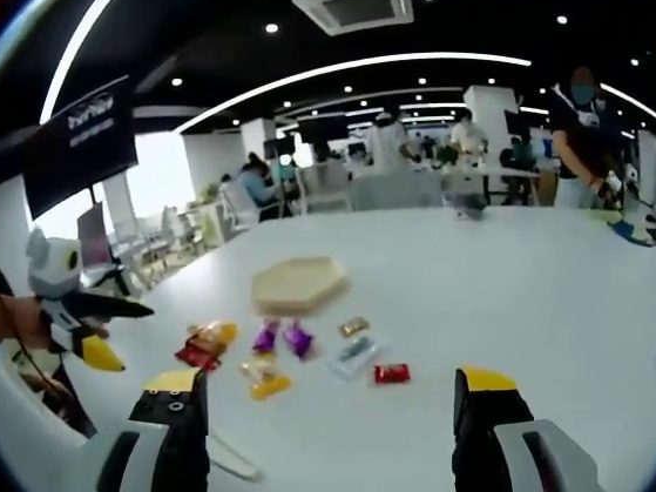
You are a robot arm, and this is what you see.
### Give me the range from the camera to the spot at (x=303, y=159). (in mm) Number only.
4388

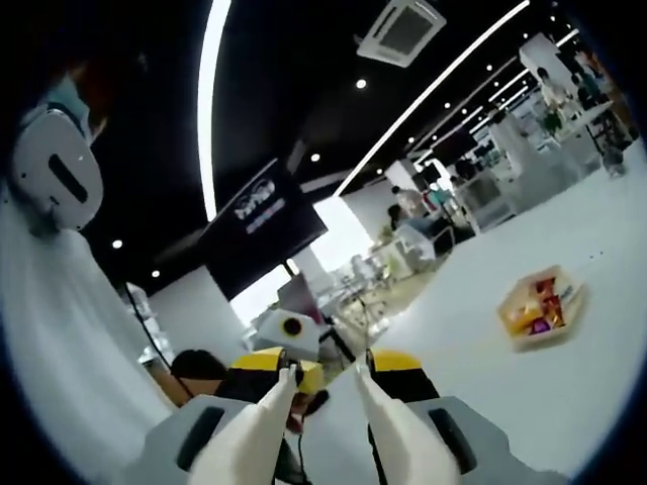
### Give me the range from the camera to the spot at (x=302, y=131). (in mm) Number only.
2994

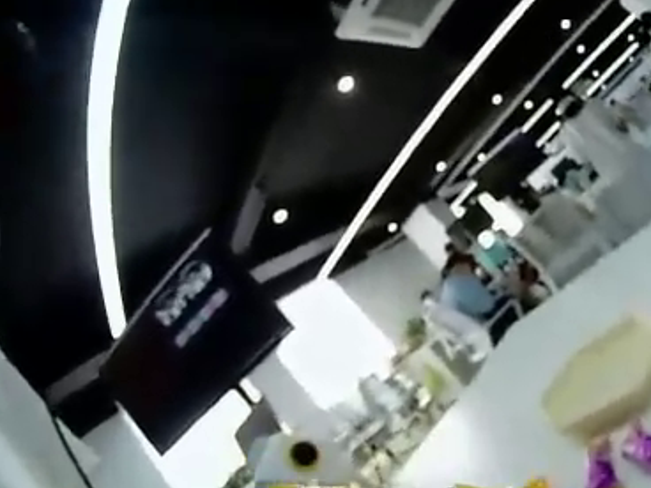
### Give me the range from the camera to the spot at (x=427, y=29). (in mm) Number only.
2393

